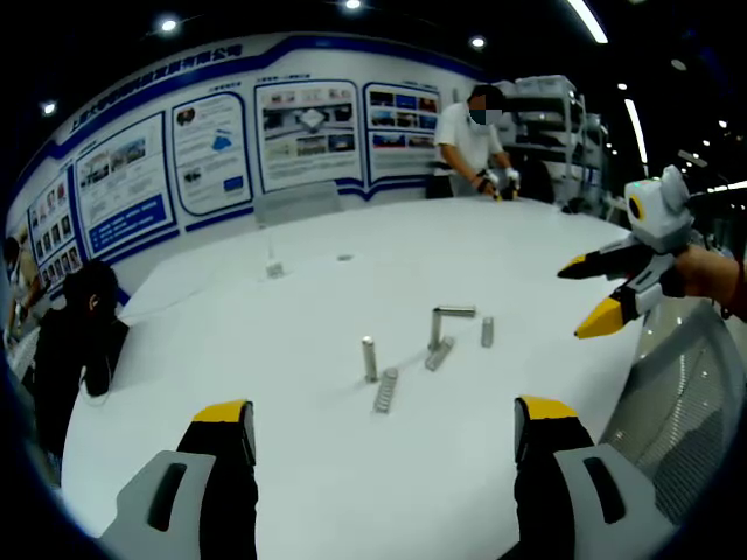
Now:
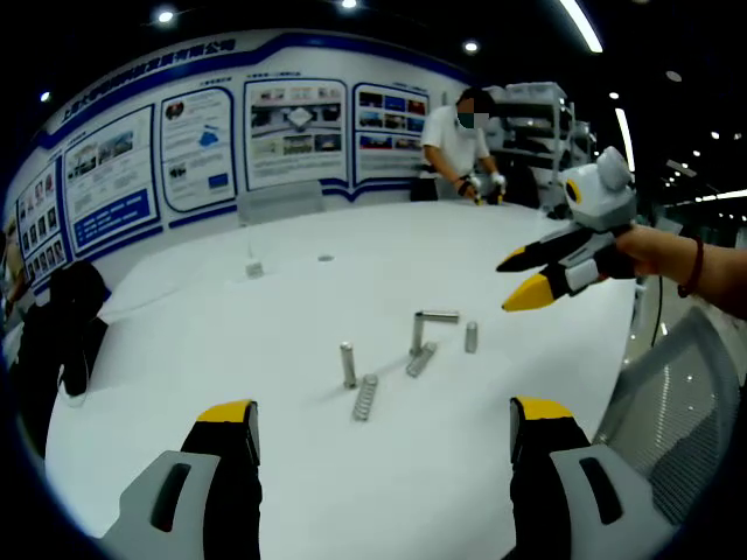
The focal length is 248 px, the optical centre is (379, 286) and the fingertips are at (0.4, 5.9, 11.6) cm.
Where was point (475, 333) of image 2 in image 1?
[491, 327]
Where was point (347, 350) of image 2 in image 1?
[368, 345]
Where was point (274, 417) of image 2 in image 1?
[292, 412]
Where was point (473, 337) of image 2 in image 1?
[489, 332]
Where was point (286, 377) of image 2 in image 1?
[307, 373]
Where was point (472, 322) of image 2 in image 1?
[488, 317]
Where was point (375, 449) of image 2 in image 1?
[394, 440]
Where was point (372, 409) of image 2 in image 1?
[393, 402]
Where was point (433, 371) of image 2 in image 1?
[451, 365]
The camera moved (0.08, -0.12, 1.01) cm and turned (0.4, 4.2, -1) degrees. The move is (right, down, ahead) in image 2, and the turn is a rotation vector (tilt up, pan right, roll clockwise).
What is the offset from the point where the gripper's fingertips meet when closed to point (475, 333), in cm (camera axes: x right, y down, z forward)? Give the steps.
Same point in image 1: (491, 327)
Lens distortion: small
Without the rotation = (491, 327) rotated by (-0.4, -4.2, 1) degrees = (469, 329)
Shift in x = 469 − 475 = -6 px, too small to triangulate
Depth ≈ 31.4 cm
Right of the camera ≈ 13.0 cm
Down from the camera ≈ 6.4 cm
Offset = (right, down, depth) − fingertips = (13.0, 6.4, 31.4) − (0.4, 5.9, 11.6) = (12.6, 0.5, 19.8) cm
Would closing now pinch that exact spot? no
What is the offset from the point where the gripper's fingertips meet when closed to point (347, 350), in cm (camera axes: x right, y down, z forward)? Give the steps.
Same point in image 1: (368, 345)
Lens distortion: small
Without the rotation = (368, 345) rotated by (-0.4, -4.2, 1) degrees = (349, 347)
Shift in y = 347 − 350 = -3 px, too small to triangulate
Depth ≈ 22.5 cm
Right of the camera ≈ -3.0 cm
Down from the camera ≈ 6.0 cm
Offset = (right, down, depth) − fingertips = (-3.0, 6.0, 22.5) − (0.4, 5.9, 11.6) = (-3.4, 0.1, 10.9) cm
Would closing now pinch that exact spot? no
